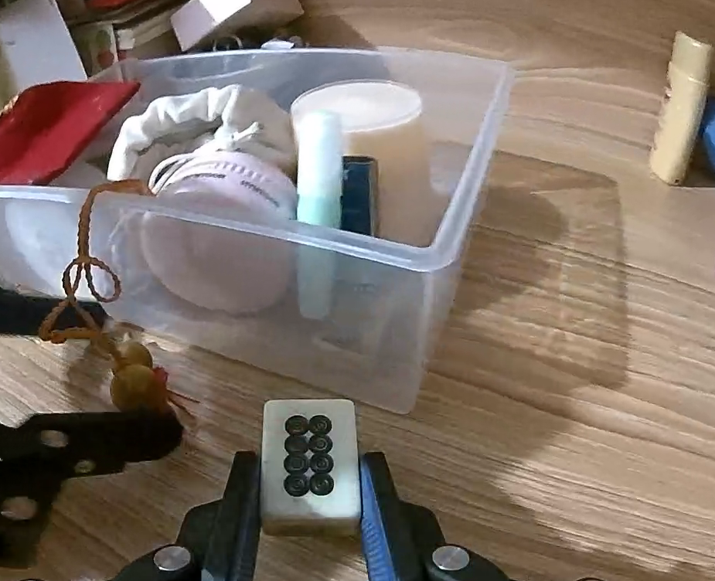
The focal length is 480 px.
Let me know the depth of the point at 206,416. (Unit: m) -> 0.159
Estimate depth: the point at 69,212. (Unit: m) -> 0.144
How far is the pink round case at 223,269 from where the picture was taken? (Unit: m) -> 0.135
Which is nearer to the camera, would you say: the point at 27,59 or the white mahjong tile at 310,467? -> white mahjong tile at 310,467
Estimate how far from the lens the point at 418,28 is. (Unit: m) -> 0.316
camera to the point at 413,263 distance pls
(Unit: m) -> 0.104
